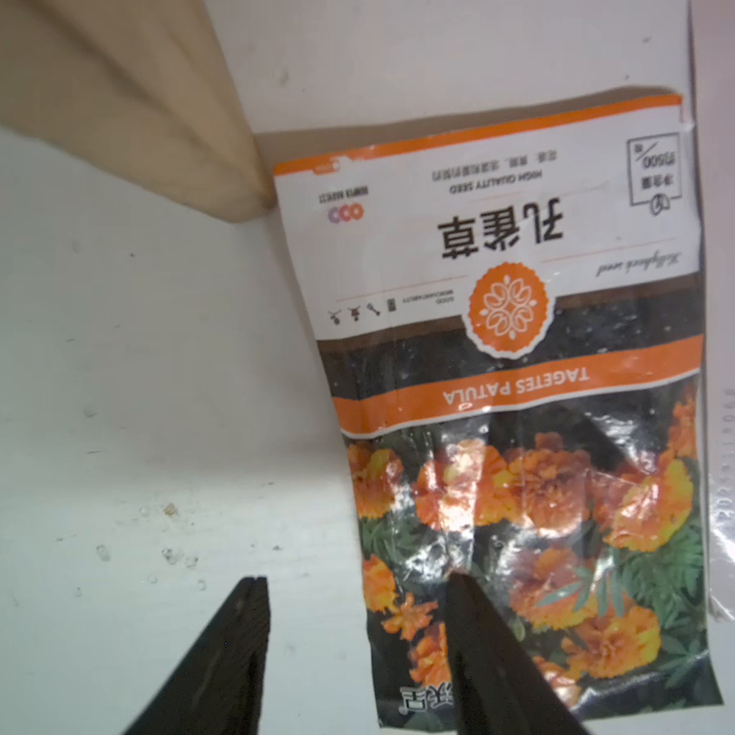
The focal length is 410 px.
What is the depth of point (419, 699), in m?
0.14
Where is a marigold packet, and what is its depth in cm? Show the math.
Location: (495, 253)
Edges: (347, 460), (695, 397)
Size in pixels = sqrt((695 - 347)^2 + (460 - 397)^2) = 354 px
Actual size: about 10.2 cm
Depth = focal length * actual size / size in pixels = 410 * 10.2 / 354 = 11.8 cm
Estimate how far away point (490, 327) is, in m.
0.11
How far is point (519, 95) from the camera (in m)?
0.11
